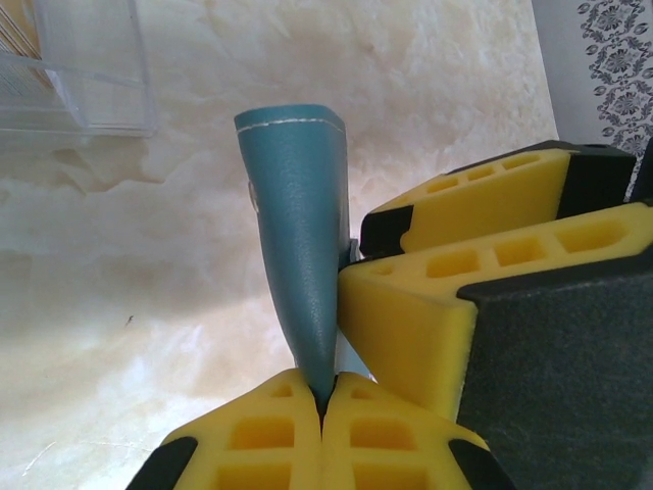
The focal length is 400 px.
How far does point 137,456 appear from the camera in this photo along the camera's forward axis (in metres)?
0.174

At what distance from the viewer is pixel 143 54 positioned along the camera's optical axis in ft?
0.645

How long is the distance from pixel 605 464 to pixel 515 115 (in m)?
0.489

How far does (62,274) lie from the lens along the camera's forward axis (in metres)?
0.165

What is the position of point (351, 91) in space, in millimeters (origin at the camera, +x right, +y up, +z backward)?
(23, 114, -292)

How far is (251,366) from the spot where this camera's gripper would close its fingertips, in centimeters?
13.1

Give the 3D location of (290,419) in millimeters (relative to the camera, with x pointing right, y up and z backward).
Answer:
(-5, -30, -70)

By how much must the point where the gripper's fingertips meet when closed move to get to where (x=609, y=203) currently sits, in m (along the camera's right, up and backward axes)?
(0.079, 0.047, -0.016)

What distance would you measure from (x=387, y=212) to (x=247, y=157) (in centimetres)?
6.2

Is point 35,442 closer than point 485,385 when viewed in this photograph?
No

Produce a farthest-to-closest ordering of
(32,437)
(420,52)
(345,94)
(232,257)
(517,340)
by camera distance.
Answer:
1. (420,52)
2. (345,94)
3. (232,257)
4. (32,437)
5. (517,340)

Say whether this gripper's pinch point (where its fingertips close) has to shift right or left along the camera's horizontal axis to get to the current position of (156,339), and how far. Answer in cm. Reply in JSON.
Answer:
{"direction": "left", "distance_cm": 7.7}

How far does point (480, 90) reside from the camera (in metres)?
0.424

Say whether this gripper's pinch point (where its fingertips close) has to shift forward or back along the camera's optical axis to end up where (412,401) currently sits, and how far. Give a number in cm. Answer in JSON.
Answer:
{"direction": "back", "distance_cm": 1.8}

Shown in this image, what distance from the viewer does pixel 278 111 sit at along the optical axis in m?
0.072

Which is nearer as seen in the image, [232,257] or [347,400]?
[347,400]

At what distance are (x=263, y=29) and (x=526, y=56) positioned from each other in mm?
428

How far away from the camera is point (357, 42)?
0.994ft

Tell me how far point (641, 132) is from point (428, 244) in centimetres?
60.1

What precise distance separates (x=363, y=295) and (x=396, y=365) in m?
0.015

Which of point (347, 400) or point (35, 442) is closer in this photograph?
point (347, 400)

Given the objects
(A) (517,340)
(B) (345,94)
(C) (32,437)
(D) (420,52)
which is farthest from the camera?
(D) (420,52)

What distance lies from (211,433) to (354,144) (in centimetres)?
24.9

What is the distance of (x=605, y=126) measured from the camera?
0.569m

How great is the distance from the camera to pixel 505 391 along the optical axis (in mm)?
66

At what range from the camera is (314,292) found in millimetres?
77

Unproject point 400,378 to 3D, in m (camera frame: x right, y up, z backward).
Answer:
(0.016, -0.025, -0.078)
